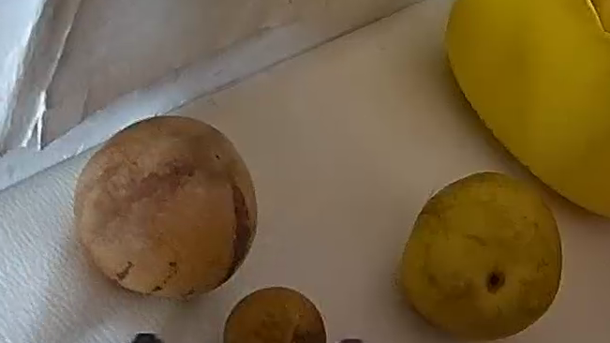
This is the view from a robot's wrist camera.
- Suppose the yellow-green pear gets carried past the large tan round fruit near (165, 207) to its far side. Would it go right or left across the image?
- Left
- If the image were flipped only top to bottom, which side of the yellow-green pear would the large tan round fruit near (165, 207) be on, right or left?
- Left
